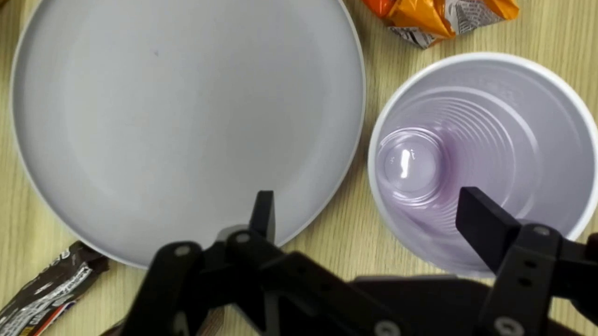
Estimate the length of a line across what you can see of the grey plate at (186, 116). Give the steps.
Physical span ≈ 25.7 cm
Edges: (15, 134), (360, 134)
Apparent span = 360 - 15 = 345 px
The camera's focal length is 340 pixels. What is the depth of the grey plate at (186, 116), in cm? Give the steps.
Depth = focal length * physical span / apparent span = 340 * 25.7 / 345 = 25.3 cm
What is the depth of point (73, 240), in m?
0.27
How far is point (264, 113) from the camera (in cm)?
25.8
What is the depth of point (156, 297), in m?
0.09
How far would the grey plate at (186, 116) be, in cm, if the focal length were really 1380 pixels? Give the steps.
Depth = focal length * physical span / apparent span = 1380 * 25.7 / 345 = 102.8 cm
